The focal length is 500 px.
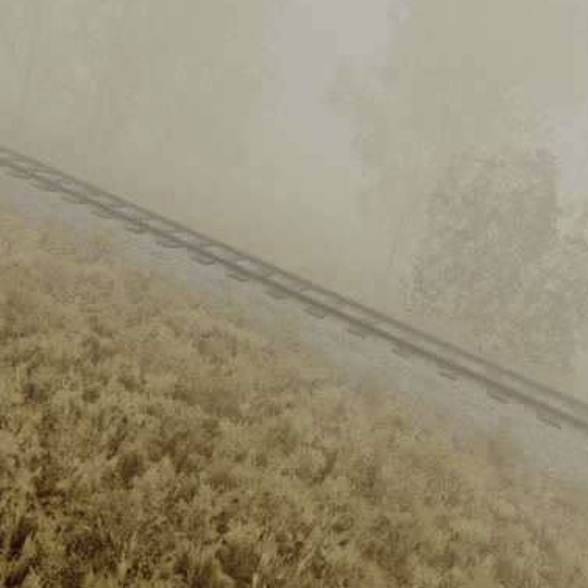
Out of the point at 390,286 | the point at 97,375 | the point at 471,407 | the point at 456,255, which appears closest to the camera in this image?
the point at 97,375

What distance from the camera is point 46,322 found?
6320mm

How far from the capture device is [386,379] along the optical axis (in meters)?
9.06

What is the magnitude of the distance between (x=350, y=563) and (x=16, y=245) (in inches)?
315

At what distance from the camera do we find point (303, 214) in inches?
1325

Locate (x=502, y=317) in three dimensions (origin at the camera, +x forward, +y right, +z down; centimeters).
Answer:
(1366, 568, 64)

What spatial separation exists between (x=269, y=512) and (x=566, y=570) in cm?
345

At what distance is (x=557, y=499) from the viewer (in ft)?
25.2

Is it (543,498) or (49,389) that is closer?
(49,389)

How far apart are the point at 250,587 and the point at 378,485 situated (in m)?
2.45

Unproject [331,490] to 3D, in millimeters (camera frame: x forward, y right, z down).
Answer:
(5430, 404, 2132)

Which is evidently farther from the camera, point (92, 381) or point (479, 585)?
point (92, 381)

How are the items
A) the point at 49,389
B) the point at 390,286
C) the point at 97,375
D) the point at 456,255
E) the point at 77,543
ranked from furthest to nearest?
the point at 390,286 → the point at 456,255 → the point at 97,375 → the point at 49,389 → the point at 77,543

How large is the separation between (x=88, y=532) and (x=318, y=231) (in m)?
24.5

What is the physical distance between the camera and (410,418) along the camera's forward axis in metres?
8.40

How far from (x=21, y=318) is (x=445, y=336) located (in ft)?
36.4

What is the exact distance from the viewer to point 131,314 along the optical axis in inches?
326

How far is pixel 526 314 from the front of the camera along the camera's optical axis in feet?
42.0

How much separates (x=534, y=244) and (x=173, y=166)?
88.3 ft

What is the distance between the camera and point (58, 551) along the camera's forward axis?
3.47m

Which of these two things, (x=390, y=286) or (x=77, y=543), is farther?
(x=390, y=286)

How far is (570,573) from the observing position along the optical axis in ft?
18.5
